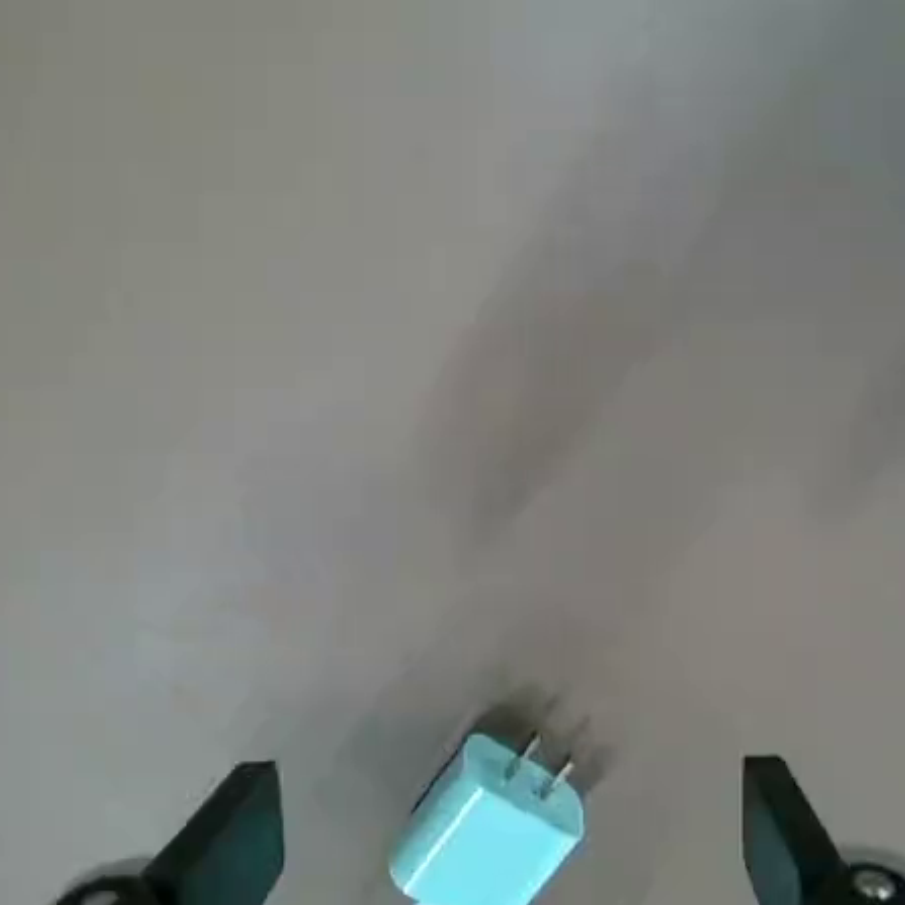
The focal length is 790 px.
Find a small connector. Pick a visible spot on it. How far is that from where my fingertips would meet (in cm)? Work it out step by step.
Where the fingertips would meet: at (518, 764), depth ≈ 15.6 cm
Small connector: at (499, 820), depth ≈ 22.3 cm
Ahead = object depth − fingertip depth = 22.3 − 15.6 = 6.7 cm
Right of the fingertips ≈ -0.9 cm
Down from the fingertips ≈ 4.0 cm
Distance = √(ahead² + right² + down²) = √(6.7² + (-0.9)² + 4.0²) = 7.9 cm
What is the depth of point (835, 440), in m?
0.23
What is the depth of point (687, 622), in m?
0.24
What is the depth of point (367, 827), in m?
0.25
